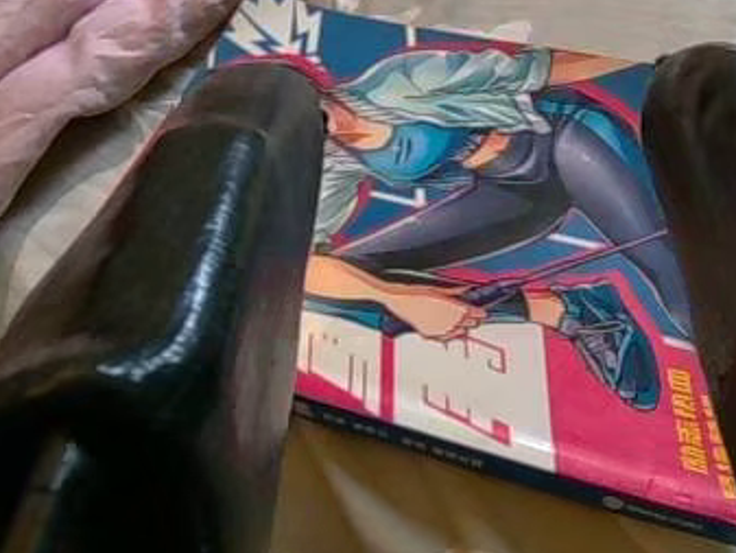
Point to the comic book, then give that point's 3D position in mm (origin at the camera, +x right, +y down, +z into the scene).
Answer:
(481,278), at (33, 0, 256)

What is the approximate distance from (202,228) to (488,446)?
6.93 inches

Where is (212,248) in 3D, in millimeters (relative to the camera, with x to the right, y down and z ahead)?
(-11, -2, 65)

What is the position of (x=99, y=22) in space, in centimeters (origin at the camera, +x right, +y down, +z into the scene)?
(-9.6, -9.2, 32.3)

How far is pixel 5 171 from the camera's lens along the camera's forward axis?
0.966ft

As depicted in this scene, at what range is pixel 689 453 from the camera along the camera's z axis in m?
0.22

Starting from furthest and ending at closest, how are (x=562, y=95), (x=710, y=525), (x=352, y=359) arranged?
(x=562, y=95), (x=352, y=359), (x=710, y=525)

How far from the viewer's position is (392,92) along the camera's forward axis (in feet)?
1.00

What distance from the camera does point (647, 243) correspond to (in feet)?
0.83

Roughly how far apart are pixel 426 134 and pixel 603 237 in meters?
0.07

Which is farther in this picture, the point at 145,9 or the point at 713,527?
the point at 145,9

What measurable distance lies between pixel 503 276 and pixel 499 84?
8.0 centimetres

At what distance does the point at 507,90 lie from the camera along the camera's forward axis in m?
0.30

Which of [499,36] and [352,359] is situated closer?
[352,359]

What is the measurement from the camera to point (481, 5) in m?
0.34

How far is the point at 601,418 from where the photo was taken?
9.01 inches

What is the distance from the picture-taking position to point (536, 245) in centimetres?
25.9

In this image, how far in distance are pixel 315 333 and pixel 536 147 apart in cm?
9.4
